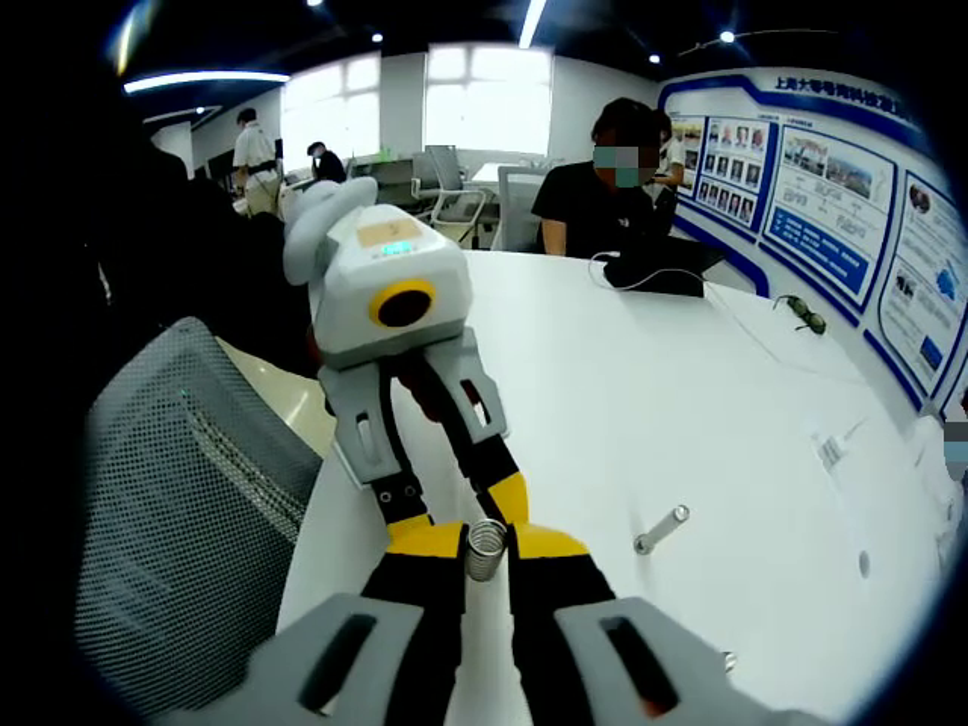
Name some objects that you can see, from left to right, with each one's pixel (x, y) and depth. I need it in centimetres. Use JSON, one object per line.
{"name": "gray mesh chair", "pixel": [425, 186], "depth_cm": 336.9}
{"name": "gray mesh chair", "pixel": [459, 206], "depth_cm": 208.7}
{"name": "gray mesh chair", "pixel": [519, 186], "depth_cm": 101.7}
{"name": "silver metal bolt", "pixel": [645, 543], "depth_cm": 18.4}
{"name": "black laptop", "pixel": [669, 265], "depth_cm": 50.3}

